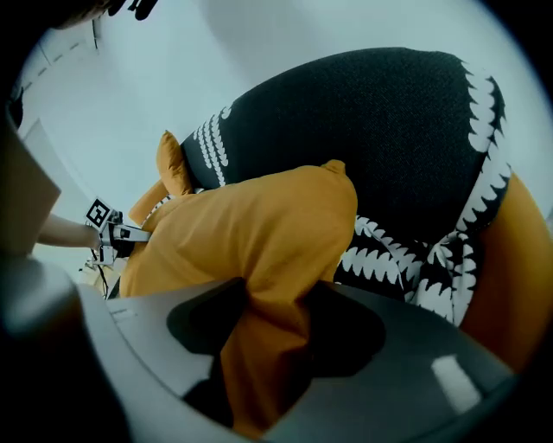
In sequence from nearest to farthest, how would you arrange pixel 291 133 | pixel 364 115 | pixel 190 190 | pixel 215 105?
pixel 364 115, pixel 291 133, pixel 215 105, pixel 190 190

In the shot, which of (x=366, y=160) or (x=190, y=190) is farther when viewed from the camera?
(x=190, y=190)

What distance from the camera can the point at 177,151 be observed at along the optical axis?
1.749 ft

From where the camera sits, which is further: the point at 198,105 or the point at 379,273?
the point at 198,105

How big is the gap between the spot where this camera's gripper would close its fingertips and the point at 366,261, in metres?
0.14

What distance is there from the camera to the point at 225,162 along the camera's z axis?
36.2cm

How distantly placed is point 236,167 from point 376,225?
0.35 metres

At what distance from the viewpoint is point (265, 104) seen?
0.19 metres

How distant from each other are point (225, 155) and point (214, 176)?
0.14 m

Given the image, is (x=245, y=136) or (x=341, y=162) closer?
(x=341, y=162)

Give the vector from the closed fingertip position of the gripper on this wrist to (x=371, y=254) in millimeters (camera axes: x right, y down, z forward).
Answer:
(141, 2, 53)

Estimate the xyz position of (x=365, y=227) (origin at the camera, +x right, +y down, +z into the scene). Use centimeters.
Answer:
(14.3, 1.8, 18.7)

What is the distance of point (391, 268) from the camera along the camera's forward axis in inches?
5.21

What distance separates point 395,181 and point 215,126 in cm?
42.8

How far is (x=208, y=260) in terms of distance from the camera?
0.10 m

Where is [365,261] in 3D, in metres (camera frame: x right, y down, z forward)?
(0.123, 0.063, 0.158)

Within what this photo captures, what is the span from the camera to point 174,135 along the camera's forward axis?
0.65m

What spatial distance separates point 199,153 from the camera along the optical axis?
45.8cm

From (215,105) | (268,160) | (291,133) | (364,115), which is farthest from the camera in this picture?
(215,105)

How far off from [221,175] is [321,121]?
366mm

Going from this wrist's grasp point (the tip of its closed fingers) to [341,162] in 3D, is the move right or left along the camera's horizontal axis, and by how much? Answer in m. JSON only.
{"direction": "right", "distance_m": 0.098}

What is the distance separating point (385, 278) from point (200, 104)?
68.0 centimetres

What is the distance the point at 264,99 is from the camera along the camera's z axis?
0.620 ft

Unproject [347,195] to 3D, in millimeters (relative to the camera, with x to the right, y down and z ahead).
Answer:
(67, -21, 116)

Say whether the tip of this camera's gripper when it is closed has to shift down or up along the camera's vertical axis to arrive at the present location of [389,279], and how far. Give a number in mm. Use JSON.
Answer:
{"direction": "down", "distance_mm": 26}

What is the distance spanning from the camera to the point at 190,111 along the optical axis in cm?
40.0

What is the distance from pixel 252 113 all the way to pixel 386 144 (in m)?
0.24
